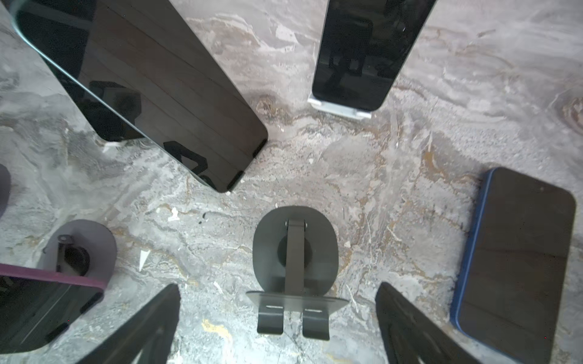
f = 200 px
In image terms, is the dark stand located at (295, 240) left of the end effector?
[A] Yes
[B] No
B
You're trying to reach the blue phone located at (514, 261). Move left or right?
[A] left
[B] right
B
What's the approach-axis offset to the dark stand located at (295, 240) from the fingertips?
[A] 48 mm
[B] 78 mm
B
